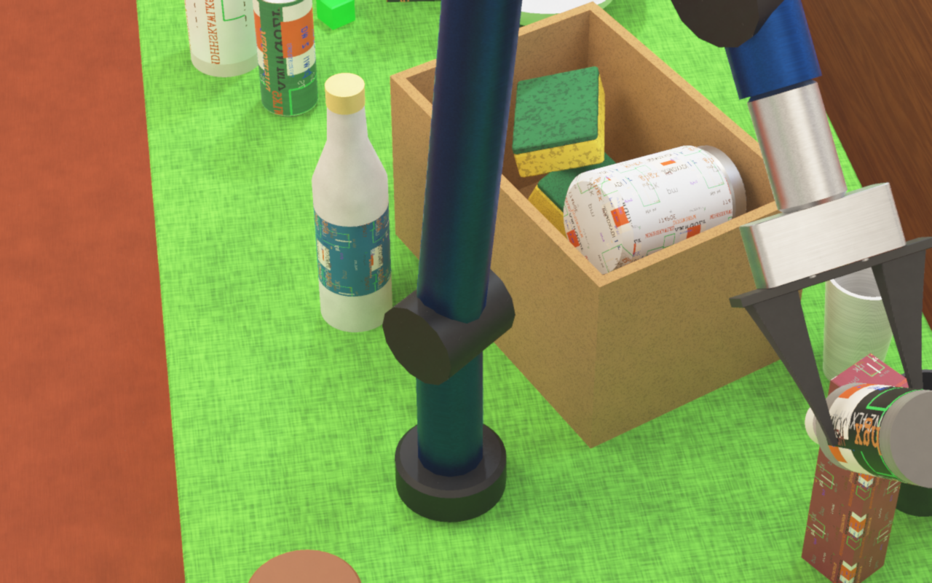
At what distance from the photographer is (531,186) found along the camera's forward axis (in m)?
1.828

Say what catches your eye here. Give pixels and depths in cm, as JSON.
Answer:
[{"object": "bottle", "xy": [351, 215], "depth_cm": 160.9}]

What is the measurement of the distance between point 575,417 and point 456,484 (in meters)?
0.128

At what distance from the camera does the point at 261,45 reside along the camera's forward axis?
1.859 metres

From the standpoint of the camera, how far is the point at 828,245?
1191mm

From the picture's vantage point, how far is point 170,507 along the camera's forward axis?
2.635m

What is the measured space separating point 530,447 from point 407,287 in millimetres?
209

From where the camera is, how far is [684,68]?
1961 mm

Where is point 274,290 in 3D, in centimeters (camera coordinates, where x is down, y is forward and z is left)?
(-0.1, 173.2, 16.2)

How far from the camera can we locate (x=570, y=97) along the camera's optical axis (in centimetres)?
168.2

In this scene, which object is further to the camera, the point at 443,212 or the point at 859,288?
the point at 859,288

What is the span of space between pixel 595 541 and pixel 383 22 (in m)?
0.689

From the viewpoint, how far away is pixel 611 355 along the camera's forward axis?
5.051 feet

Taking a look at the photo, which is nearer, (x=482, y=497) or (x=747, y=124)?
(x=482, y=497)

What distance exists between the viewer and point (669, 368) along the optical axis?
5.220 ft

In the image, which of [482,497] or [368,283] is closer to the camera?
[482,497]

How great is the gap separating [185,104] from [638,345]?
0.582 m

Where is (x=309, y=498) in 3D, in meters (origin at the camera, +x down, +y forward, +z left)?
(0.157, 1.560, 0.119)
